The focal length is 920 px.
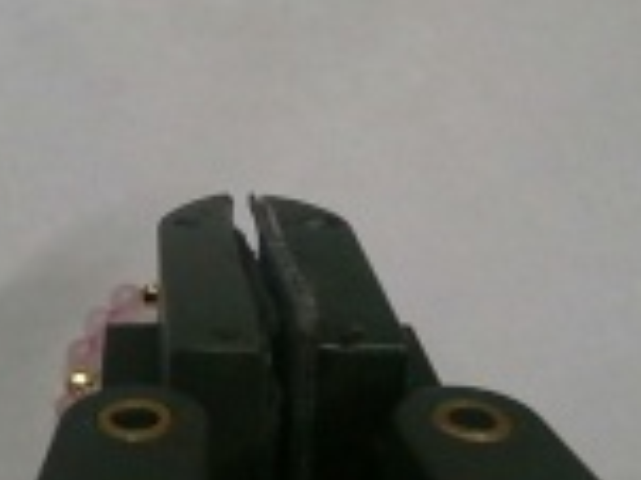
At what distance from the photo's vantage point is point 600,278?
151 millimetres

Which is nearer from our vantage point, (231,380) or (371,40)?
(231,380)

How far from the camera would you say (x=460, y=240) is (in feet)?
0.480

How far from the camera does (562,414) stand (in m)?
0.136

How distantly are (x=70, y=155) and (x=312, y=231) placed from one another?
48mm

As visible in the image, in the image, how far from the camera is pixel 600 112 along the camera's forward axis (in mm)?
172

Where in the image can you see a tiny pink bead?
(95, 341)

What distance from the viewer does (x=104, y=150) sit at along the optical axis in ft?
0.436

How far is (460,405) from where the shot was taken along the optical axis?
0.078 metres

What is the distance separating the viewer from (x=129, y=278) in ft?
0.401

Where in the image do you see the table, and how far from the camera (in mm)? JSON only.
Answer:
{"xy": [630, 74], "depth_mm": 181}

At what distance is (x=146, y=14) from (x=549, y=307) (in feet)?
0.256

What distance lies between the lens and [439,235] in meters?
0.145

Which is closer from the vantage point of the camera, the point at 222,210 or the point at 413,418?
the point at 413,418

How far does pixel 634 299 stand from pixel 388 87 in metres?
0.051

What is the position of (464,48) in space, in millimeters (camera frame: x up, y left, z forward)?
(33, -24, 170)

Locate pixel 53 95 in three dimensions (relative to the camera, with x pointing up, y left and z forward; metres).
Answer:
(0.022, 0.040, 0.135)

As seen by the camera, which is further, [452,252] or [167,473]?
[452,252]
